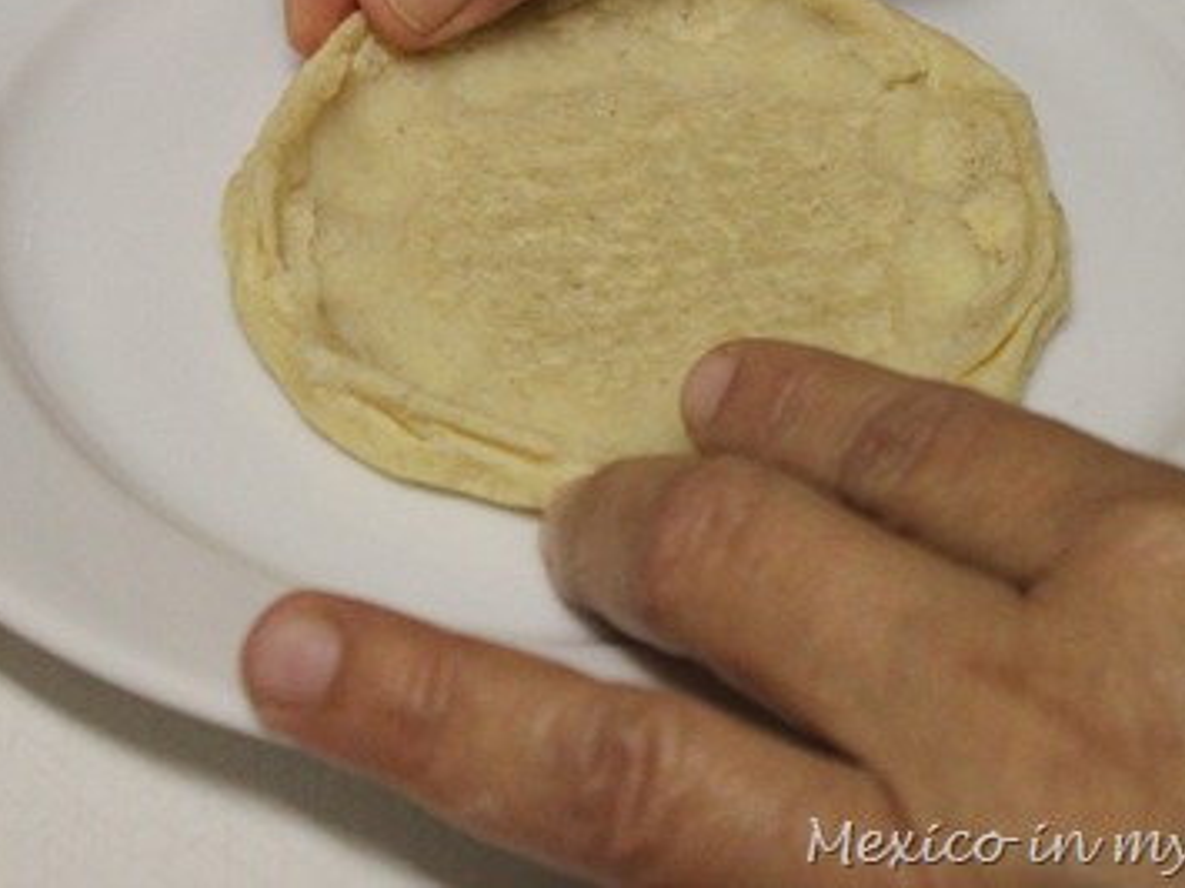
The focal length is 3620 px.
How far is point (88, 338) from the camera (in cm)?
49.2
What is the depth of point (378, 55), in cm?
51.8
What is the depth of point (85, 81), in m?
0.530
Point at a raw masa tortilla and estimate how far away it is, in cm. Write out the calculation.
Position in the image: (632, 218)
Edge pixels: (231, 278), (1039, 151)
Span in the image = √((1039 - 231)² + (278 - 151)²) = 818 px
Real span ≈ 11.3 cm
Distance = focal length · real span / span in the image = 3620 · 11.3 / 818 = 50.0 cm
